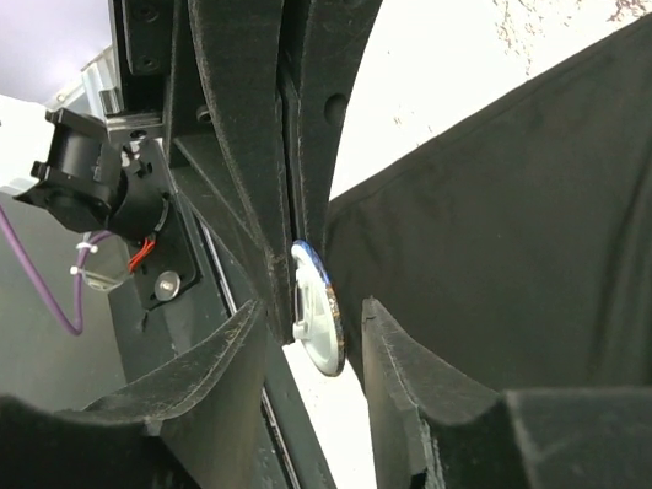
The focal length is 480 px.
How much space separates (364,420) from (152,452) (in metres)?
0.329

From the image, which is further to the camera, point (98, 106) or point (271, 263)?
point (98, 106)

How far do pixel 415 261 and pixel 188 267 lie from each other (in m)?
0.223

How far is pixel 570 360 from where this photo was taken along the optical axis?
316 mm

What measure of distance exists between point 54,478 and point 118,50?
0.130 meters

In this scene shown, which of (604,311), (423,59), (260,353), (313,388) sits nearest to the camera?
(260,353)

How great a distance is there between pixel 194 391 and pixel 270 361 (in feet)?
1.117

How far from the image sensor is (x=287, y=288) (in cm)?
15.5

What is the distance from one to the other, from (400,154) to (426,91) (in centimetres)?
6.3

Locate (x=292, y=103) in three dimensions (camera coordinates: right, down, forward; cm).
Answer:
(-0.9, -3.8, 13.2)

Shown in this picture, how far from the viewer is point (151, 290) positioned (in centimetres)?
48.2

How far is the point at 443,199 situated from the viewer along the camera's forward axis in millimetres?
388

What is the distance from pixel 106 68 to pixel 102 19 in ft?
0.197

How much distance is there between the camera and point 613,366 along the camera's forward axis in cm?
30.4

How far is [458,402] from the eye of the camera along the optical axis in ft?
0.234

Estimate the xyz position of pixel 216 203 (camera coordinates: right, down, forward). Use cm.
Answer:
(-4.0, -1.5, 17.6)

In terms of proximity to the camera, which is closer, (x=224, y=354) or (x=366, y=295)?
(x=224, y=354)

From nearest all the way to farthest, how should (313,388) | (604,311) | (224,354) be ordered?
(224,354) < (604,311) < (313,388)

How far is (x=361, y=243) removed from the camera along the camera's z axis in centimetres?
40.4

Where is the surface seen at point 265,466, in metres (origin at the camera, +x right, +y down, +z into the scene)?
(-0.048, 0.178, 0.385)

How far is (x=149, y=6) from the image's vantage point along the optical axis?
0.115 m

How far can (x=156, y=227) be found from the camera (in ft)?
1.618

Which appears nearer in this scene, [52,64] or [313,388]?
[313,388]
